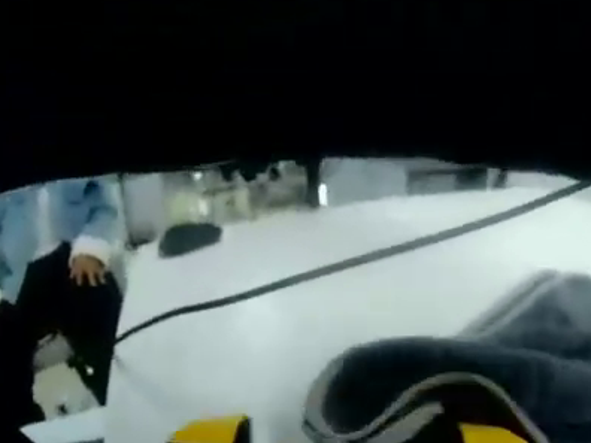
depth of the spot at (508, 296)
Around 24.0 centimetres.
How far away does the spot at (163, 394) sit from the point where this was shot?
Around 16.9 centimetres.
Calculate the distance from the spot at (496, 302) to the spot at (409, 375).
Around 16.5 centimetres.
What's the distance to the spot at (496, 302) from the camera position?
Around 23.2 centimetres.
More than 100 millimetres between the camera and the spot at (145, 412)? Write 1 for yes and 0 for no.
1
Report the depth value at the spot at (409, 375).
Around 12.4 centimetres.
